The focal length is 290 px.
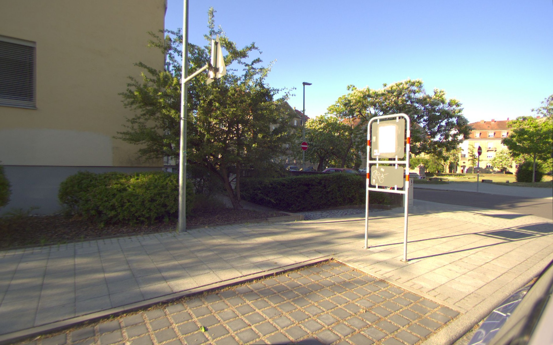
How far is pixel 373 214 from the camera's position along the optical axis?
8349 mm

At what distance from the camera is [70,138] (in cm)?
703

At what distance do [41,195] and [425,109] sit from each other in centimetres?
2836

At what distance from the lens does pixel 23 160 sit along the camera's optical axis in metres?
6.55

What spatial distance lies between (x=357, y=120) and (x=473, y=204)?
72.7 feet

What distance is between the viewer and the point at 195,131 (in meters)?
6.64

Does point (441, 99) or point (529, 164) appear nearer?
point (441, 99)

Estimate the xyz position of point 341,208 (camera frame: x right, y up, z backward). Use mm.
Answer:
(2425, -1343, -10150)

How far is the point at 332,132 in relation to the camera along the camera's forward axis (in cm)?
3890

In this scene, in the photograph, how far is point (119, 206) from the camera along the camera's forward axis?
5.48 metres

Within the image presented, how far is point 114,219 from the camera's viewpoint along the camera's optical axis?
5494 millimetres

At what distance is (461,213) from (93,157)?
34.7ft

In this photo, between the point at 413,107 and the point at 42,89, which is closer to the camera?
the point at 42,89

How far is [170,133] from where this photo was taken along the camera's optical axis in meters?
5.93

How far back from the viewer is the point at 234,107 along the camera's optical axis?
5.96m

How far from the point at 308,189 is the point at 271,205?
3266mm

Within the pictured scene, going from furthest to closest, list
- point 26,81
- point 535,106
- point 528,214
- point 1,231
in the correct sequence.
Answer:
point 535,106, point 528,214, point 26,81, point 1,231

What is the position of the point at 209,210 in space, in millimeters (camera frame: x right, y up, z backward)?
(-1613, -1030, -7325)

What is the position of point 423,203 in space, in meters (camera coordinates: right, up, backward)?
(5.58, -1.23, -10.58)

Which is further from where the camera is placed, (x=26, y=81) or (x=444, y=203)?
(x=444, y=203)

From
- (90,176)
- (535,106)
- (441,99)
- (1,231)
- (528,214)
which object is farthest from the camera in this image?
(535,106)

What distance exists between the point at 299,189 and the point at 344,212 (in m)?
5.10

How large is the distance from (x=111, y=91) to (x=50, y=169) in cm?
233
